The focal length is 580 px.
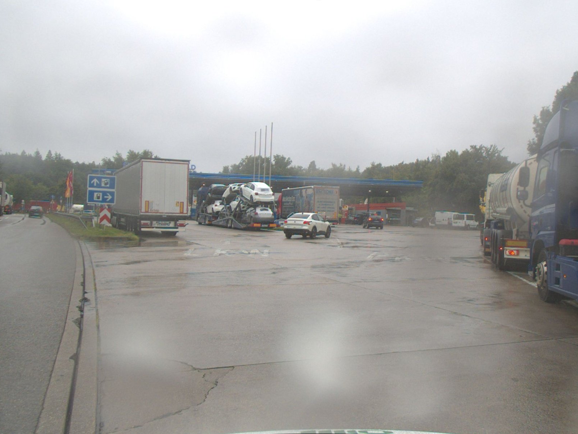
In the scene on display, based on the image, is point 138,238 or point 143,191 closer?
point 138,238

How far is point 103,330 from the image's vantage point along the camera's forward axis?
7.37m

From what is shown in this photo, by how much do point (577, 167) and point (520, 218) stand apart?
20.9 ft

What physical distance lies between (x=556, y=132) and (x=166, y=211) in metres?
23.7

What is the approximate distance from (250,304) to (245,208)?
127 ft

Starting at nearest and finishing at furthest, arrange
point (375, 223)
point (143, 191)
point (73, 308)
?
point (73, 308) → point (143, 191) → point (375, 223)

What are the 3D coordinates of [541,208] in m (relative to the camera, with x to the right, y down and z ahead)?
(4.96, -0.16, 11.25)

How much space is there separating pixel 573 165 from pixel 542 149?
73.0 inches

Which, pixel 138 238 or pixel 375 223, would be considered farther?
pixel 375 223

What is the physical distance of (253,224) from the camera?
45.0 m

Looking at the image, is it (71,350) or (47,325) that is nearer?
(71,350)

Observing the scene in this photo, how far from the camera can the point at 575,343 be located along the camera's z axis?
7137 mm

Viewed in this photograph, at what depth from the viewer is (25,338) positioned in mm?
6831

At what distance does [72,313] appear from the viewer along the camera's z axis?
859 cm

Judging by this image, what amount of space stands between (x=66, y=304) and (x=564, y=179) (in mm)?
8542

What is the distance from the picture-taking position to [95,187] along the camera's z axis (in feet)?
109

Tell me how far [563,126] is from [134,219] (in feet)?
79.2

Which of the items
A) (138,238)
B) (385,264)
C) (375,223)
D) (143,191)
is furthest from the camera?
(375,223)

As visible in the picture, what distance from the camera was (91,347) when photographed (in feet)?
21.3

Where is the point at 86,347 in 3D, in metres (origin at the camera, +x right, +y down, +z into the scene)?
(-2.21, 1.36, 6.50)

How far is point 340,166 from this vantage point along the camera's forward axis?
55145mm

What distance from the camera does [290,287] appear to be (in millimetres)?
11698

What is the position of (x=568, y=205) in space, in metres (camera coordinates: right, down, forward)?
(4.96, -0.19, 10.16)
